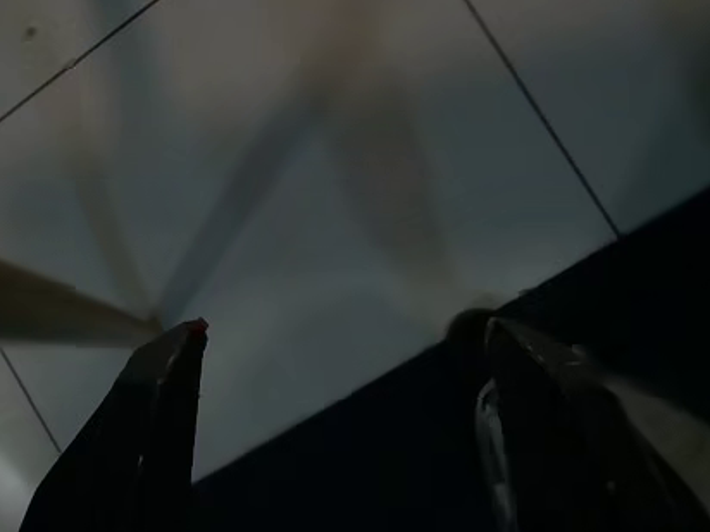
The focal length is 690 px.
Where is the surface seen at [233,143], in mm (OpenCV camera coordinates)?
(-108, -108, 601)

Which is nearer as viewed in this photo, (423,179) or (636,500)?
(636,500)

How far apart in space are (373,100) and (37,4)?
1.090ft

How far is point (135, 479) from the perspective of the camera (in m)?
0.073

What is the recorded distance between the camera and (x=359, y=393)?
0.596 metres

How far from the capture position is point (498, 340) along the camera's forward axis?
0.369 ft

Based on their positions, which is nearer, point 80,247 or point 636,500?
point 636,500

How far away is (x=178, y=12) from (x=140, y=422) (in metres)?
0.593

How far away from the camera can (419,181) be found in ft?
1.924

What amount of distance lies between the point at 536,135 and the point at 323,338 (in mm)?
245

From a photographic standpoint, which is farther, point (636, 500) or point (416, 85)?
point (416, 85)

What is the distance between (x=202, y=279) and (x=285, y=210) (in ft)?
0.318

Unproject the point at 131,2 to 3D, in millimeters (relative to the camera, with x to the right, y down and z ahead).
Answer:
(-202, -239, 605)

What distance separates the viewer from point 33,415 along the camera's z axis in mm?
637

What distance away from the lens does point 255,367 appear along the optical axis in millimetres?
605

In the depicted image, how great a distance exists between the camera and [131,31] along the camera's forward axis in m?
0.607

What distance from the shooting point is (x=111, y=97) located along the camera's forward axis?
61.2cm

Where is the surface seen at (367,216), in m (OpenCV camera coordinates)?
(0.010, -0.042, 0.592)

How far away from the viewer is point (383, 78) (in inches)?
23.09

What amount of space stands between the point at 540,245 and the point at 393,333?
141 millimetres

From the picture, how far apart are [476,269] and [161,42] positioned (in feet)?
1.125
